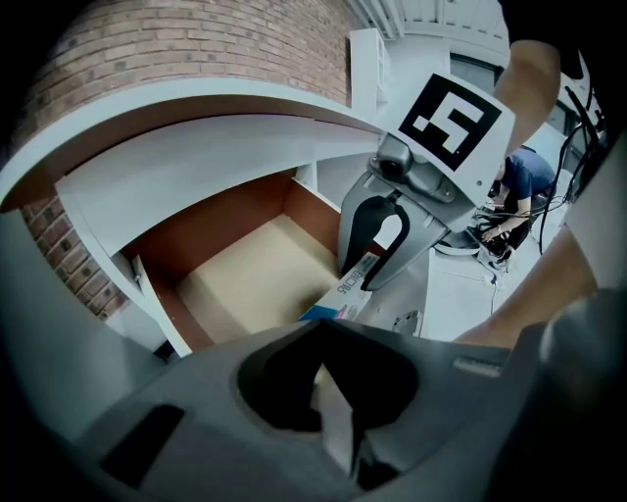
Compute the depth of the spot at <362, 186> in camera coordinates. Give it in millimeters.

The spot at <362, 186> sits about 140 mm away.

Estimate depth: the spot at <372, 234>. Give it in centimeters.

The camera is 18.7 cm from the spot at <372, 234>.

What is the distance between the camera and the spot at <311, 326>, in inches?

The depth is 4.0 in.

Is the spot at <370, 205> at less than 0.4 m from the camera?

yes

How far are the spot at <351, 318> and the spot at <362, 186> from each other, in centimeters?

Close to 15.9 cm.

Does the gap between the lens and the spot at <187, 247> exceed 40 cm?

no

